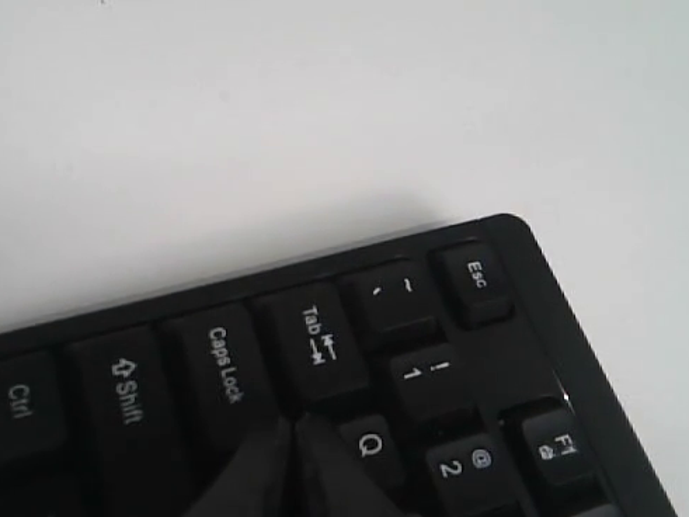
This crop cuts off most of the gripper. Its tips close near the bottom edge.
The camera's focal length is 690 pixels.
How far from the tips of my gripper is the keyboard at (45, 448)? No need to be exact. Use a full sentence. Distance from the claw tips to the keyboard at (45, 448) is estimated at 4 centimeters.
